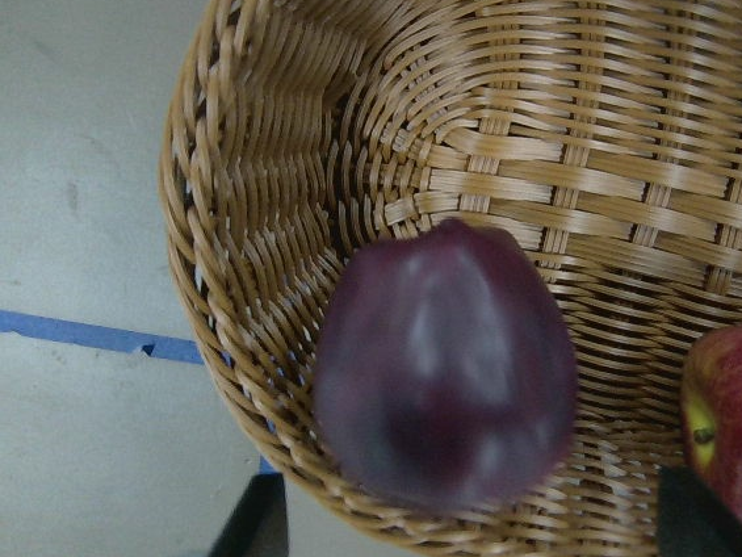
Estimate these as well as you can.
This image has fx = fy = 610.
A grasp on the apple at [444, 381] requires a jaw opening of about 8 cm.
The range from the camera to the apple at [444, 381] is 17 cm.
